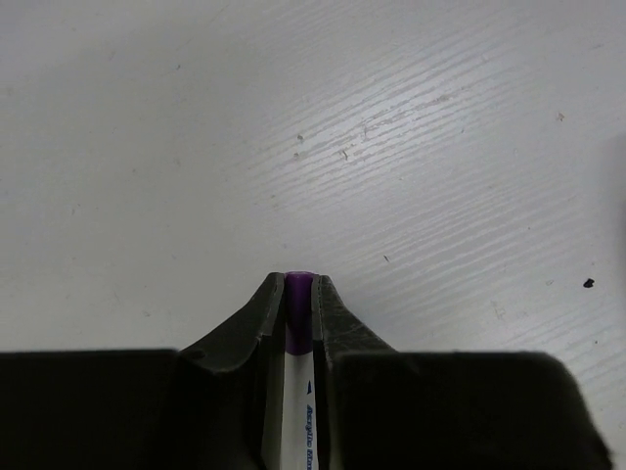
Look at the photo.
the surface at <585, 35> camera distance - 15 centimeters.
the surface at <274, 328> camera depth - 9 centimeters.
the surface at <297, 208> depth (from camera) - 15 centimeters.
